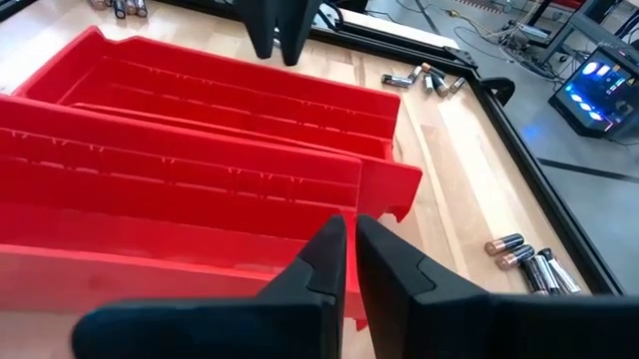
[INFO] point (372,228) depth estimate: 3.7 in
[INFO] camera range to point (272,17): 8.4 in
[INFO] point (336,23) depth estimate: 24.4 in
[INFO] distance between point (386,175) and point (438,28): 152.8 in
[INFO] farther item, point (622,265) vs point (319,108): Point (622,265)
[INFO] nearest pick (point (438,28), point (386,175)): Point (386,175)
